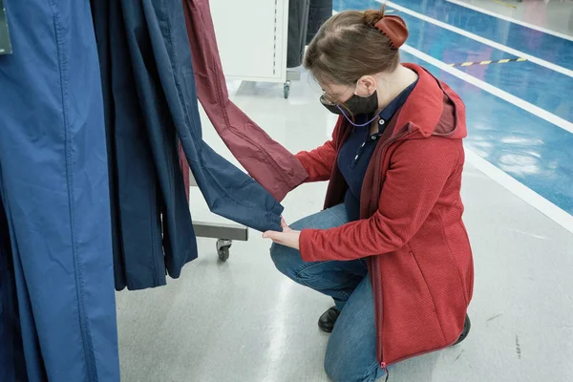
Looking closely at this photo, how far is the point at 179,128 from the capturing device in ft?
3.74

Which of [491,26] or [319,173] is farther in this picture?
[491,26]

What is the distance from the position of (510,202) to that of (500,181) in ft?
0.69

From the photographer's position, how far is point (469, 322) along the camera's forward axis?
5.74 feet

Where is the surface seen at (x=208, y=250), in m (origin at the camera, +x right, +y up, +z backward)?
(-0.30, -0.23, -2.18)

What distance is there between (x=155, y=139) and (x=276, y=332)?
909mm

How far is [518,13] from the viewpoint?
6.43 meters

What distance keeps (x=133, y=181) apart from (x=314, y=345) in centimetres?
88

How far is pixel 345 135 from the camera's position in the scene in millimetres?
1570

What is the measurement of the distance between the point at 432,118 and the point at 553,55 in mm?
4241

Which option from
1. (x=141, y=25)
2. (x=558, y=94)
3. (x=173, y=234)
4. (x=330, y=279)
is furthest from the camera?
(x=558, y=94)

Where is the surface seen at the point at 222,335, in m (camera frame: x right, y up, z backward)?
(-0.20, -0.46, -1.79)

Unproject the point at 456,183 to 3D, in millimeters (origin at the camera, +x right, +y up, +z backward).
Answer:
(426, 18, -1404)

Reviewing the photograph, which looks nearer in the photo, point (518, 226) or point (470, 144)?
point (518, 226)

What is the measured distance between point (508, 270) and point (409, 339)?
84 centimetres

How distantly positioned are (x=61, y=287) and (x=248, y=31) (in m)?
2.74

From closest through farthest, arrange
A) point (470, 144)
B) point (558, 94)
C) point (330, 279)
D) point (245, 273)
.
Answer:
point (330, 279) < point (245, 273) < point (470, 144) < point (558, 94)

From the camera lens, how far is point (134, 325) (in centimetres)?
182

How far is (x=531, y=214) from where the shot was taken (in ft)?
8.10

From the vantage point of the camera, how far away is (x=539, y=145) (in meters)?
3.15

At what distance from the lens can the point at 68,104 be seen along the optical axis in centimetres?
84

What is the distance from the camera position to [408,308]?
56.8 inches

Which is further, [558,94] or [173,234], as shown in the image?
[558,94]
